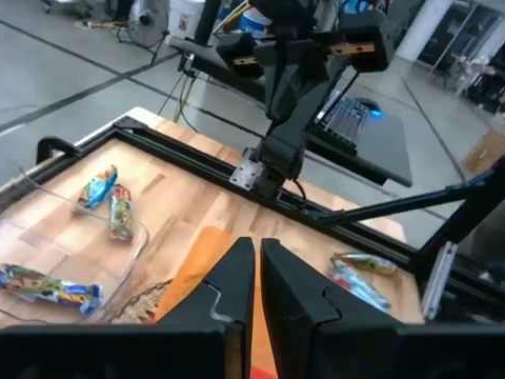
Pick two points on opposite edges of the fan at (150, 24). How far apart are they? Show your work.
Real size ≈ 42.1 cm
Edge pixels: (127, 24), (167, 24)
Size in the image = 167 - 127 = 40 px
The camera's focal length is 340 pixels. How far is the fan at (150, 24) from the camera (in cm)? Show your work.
Distance from the camera = focal length · real size / size in the image = 340 · 42.1 / 40 = 357.9 cm
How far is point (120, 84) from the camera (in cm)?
294.7
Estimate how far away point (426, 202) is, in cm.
63.6
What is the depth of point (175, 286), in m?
0.453
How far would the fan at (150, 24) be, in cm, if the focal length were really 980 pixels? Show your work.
Distance from the camera = focal length · real size / size in the image = 980 · 42.1 / 40 = 1031.5 cm
